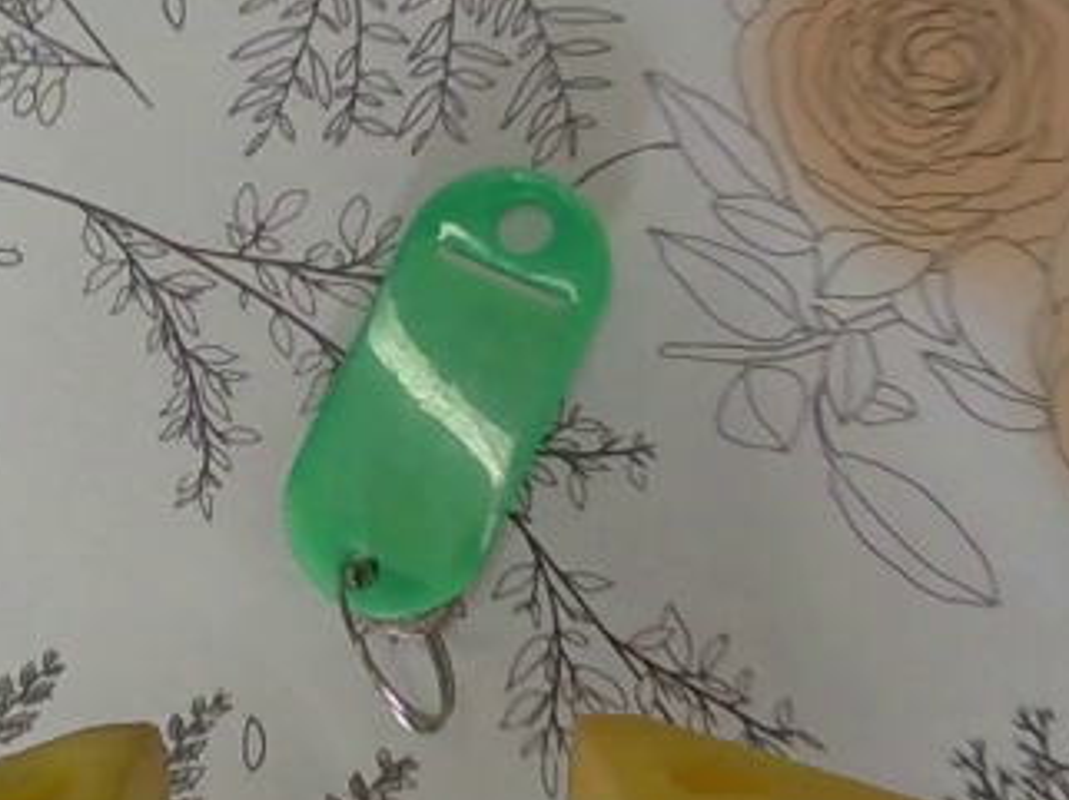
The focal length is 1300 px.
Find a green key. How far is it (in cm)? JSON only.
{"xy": [453, 386], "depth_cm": 13.3}
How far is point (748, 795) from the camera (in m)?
0.08
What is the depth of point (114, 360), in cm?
14.0
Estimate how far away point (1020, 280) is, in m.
0.14
